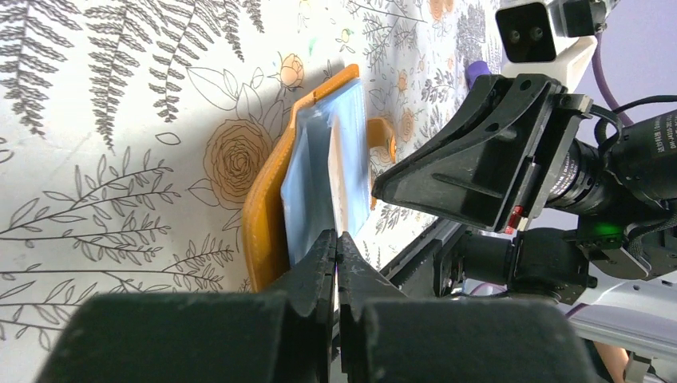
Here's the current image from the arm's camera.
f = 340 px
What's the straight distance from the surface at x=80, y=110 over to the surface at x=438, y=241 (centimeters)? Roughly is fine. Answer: 37
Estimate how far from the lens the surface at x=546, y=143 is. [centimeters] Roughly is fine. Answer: 21
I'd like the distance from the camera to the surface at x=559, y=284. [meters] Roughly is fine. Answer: 0.38
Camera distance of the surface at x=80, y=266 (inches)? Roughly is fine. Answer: 4
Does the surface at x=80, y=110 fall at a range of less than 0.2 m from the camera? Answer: Yes.
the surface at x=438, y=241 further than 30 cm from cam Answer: Yes.
